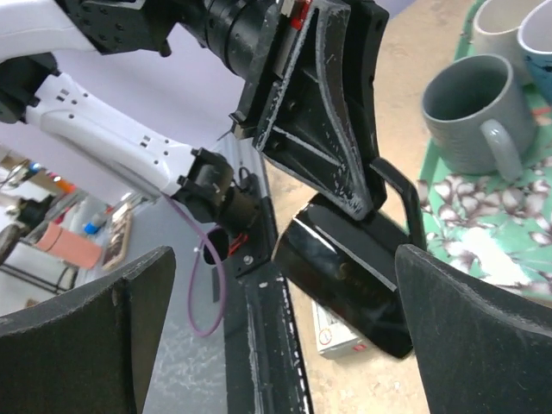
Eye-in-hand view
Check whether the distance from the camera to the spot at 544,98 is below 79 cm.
yes

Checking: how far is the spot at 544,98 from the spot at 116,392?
44.0 cm

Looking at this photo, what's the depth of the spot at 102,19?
27.6 cm

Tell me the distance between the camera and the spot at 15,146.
94.6 cm

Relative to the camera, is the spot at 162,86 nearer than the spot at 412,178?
no

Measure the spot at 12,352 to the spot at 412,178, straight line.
46.2 cm

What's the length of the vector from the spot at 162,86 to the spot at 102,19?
49.2 cm

